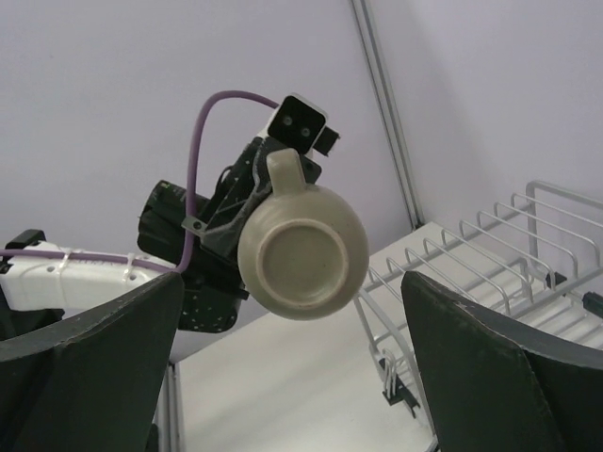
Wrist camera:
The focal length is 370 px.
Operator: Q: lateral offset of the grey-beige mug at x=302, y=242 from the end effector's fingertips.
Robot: 0.4 cm to the right
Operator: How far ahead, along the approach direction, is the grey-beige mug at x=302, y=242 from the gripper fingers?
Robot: 2.0 cm
